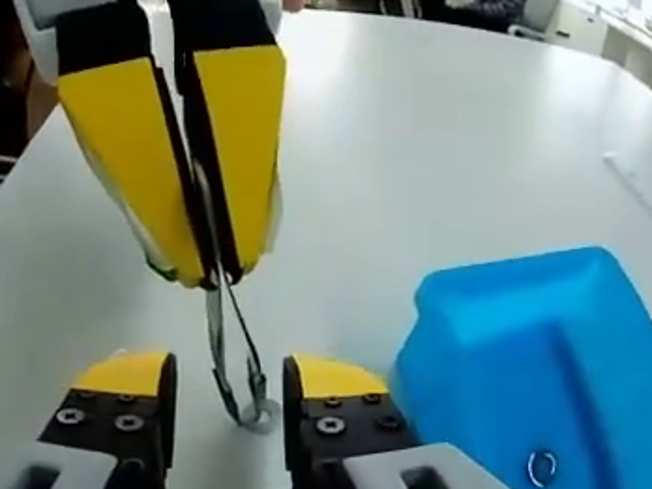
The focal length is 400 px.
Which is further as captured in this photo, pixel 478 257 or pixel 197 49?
pixel 478 257

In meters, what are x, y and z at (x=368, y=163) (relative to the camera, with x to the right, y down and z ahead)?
(0.032, -0.058, 0.289)

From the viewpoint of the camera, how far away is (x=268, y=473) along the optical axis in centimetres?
13.6

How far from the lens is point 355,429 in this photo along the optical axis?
0.081 meters

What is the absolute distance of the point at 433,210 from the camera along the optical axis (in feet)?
0.858

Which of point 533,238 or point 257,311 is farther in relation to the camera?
point 533,238

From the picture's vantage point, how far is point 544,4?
1.663 m

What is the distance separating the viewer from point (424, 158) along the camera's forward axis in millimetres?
306

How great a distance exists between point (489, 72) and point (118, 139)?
0.547m

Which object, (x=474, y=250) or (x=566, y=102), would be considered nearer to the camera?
(x=474, y=250)

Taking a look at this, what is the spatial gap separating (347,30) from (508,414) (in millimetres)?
555

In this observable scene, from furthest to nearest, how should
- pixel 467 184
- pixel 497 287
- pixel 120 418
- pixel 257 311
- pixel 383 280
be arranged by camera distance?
pixel 467 184
pixel 383 280
pixel 257 311
pixel 497 287
pixel 120 418

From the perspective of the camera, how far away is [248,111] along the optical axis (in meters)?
0.083

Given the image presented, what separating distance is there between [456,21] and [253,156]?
227.7cm

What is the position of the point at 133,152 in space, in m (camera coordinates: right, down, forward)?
(-0.040, -0.019, 0.074)

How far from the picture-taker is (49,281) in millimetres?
173

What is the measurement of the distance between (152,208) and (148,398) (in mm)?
45

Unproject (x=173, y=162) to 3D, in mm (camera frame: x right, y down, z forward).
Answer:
(-32, -17, 77)

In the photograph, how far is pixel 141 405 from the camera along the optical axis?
0.259 ft

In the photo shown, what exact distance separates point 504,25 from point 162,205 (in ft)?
7.367

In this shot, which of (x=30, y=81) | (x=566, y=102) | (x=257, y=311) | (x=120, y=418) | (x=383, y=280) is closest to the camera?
(x=120, y=418)

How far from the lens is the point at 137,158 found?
2.93 inches

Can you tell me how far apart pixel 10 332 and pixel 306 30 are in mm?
536
